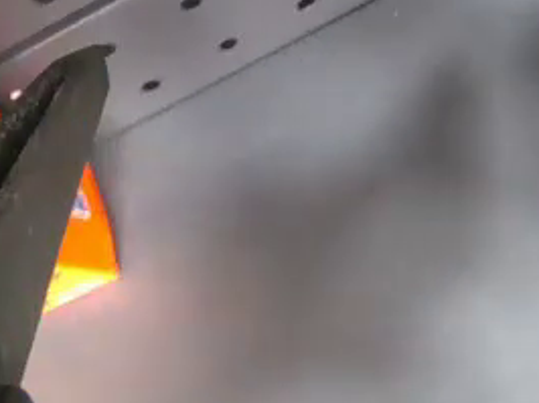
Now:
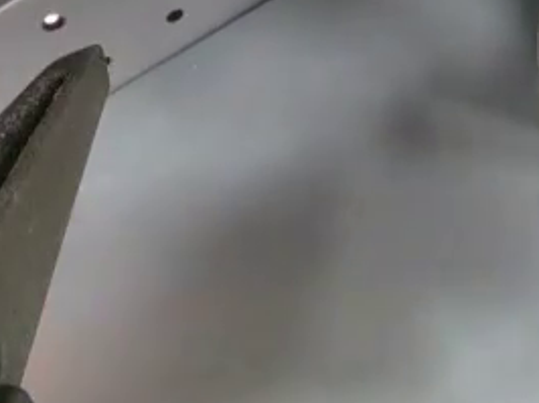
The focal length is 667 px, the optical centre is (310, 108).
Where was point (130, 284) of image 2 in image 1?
[337, 230]
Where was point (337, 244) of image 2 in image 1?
out of view
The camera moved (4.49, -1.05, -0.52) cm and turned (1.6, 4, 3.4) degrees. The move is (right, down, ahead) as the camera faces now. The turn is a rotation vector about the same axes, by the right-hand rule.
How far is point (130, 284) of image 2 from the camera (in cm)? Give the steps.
Same point in image 1: (337, 230)
Lens distortion: small
Corrected for the turn = (337, 230) rotated by (-1.6, -4, -3.4) degrees = (298, 249)
Parallax in x = 298 - 130 = 168 px
Pixels from centre = 298 - 310 = -12 px
Depth = (focal length * move right - pixels from centre * move ahead) / parallax = (667 * 4.49 - (-12) * (-0.52)) / 168 = (2994.83 - 6.24) / 168 = 2988.59 / 168 = 17.8 cm
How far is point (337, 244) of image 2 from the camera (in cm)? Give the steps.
Same point in image 1: out of view, so can't triangulate
Depth by eye ≈ 17.4 cm
